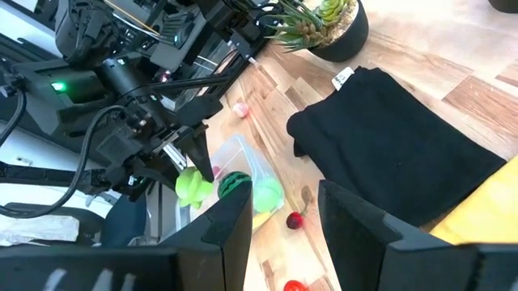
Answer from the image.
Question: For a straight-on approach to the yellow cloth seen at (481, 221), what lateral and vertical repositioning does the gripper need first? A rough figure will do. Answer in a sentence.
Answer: The sideways and vertical offset from the gripper's axis to the yellow cloth seen at (481, 221) is 17 cm to the right and 8 cm down.

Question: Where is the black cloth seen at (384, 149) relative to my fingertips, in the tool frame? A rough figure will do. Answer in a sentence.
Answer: Move the gripper 13 cm to the right, 5 cm down and 19 cm forward.

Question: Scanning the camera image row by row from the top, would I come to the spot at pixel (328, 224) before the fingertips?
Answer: No.

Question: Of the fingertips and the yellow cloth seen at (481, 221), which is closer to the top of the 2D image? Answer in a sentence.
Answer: The fingertips are nearer the top of the 2D image than the yellow cloth seen at (481, 221).

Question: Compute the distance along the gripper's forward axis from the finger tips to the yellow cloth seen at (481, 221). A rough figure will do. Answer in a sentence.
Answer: The forward offset of the yellow cloth seen at (481, 221) from the gripper's fingertips along the gripper's pointing direction is 8 cm.

